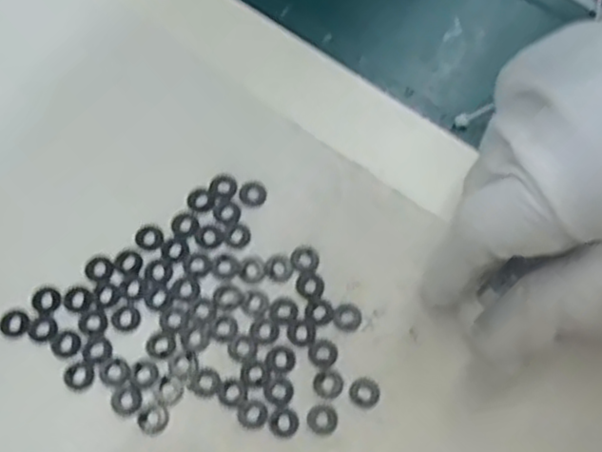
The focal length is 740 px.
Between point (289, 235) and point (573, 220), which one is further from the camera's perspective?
point (289, 235)

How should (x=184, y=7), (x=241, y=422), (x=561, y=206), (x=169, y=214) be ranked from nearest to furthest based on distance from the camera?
(x=561, y=206) → (x=241, y=422) → (x=169, y=214) → (x=184, y=7)

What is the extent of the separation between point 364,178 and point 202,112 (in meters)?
0.07

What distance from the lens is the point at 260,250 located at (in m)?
0.28

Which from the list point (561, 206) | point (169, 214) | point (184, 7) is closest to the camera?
point (561, 206)

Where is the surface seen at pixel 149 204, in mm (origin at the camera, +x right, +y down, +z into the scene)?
(-58, -8, 283)

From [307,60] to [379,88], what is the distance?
0.107ft

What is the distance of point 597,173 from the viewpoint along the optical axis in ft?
0.68

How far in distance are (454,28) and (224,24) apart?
3.87 inches

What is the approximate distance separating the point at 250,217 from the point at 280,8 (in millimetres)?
99

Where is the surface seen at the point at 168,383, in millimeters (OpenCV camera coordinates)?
(-46, 55, 258)

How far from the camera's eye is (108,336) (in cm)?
26.3

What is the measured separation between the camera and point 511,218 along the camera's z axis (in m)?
0.22

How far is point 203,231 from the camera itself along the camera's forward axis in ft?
0.92

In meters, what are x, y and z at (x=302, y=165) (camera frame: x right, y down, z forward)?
(0.001, -0.024, 0.296)

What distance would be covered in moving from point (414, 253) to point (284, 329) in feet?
0.19

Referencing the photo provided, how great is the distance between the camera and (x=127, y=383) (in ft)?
0.84

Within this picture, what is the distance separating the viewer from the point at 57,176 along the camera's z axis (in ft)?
0.95

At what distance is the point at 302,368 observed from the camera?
26.4cm

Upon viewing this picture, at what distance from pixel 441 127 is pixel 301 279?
8.8cm

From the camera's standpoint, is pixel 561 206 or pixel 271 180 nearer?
pixel 561 206

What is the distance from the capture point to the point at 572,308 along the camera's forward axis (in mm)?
229
